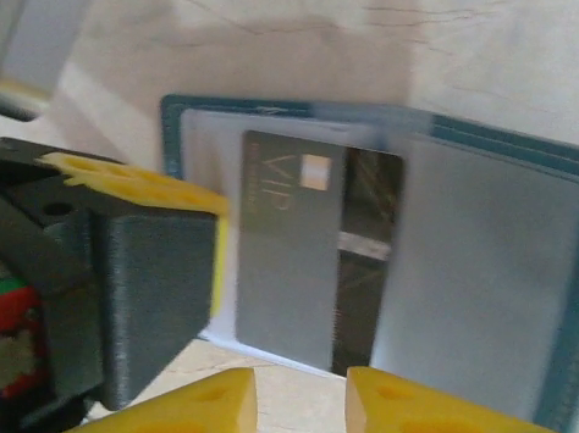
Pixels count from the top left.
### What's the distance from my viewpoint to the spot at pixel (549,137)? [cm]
13.8 centimetres

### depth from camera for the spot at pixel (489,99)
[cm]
13.9 centimetres

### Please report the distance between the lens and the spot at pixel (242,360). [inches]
8.3 inches

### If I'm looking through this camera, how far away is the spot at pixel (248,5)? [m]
0.153 metres

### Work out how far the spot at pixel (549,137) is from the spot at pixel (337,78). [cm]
6.5 centimetres

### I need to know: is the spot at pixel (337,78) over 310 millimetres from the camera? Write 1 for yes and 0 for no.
0

